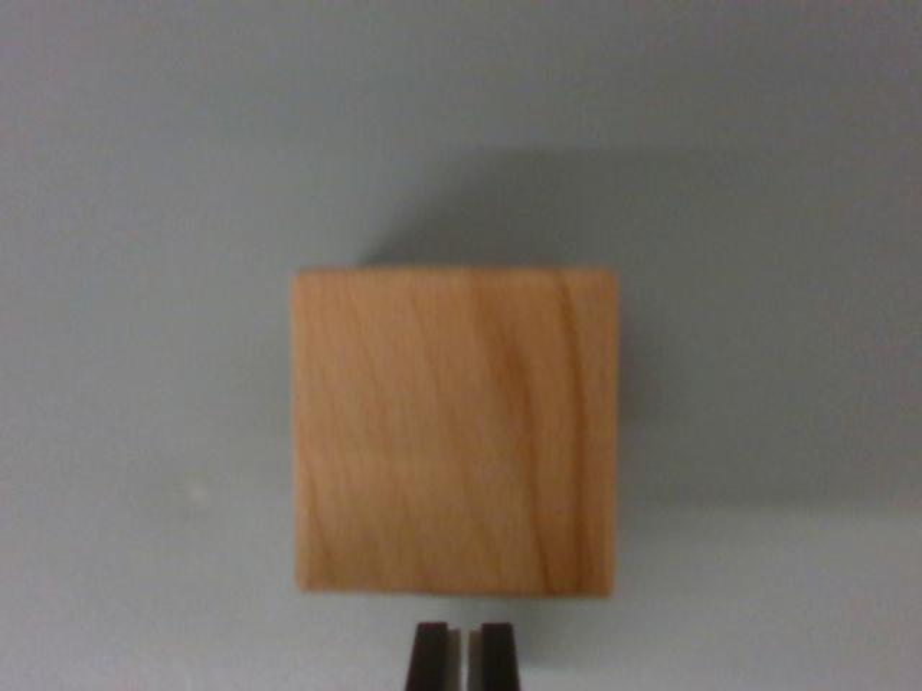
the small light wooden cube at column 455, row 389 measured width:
4 cm.
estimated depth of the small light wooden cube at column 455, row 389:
12 cm.
